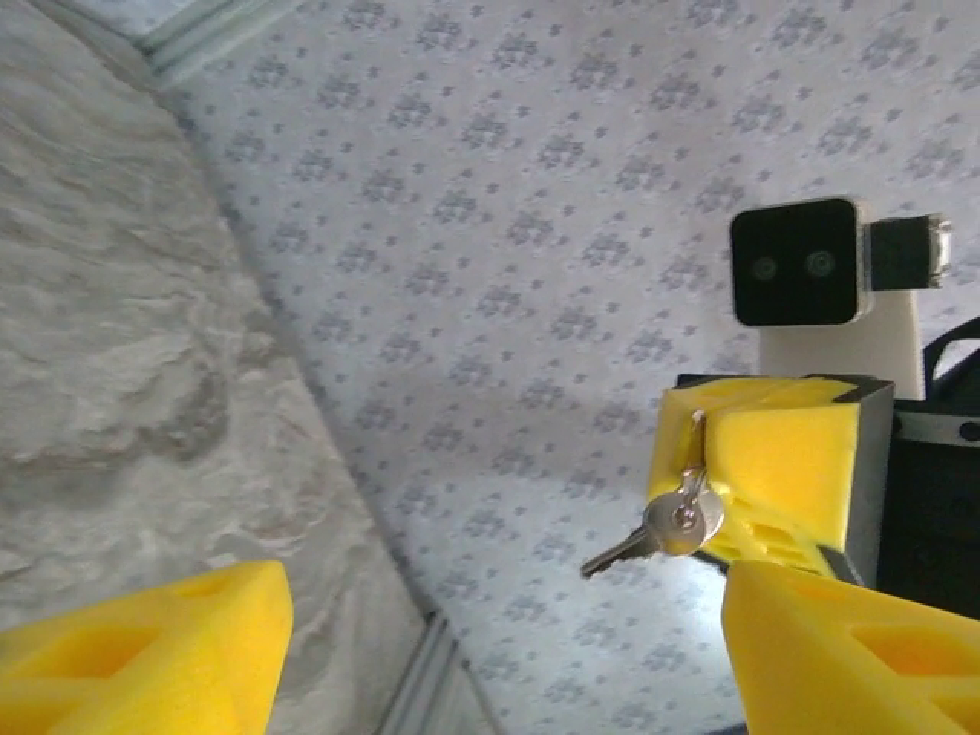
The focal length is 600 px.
Do you know how far the fingertips are from the key at x=672, y=525, in inches?
2.3
